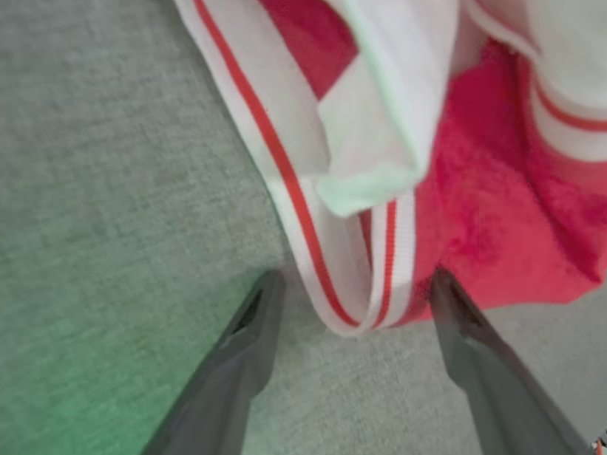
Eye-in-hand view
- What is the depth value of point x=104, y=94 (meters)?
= 0.104
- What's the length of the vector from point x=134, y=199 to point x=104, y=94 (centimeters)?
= 2.9
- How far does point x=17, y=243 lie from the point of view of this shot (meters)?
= 0.102
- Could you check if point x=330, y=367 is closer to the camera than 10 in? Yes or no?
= yes
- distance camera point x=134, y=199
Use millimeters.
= 107
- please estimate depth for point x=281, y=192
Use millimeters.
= 113
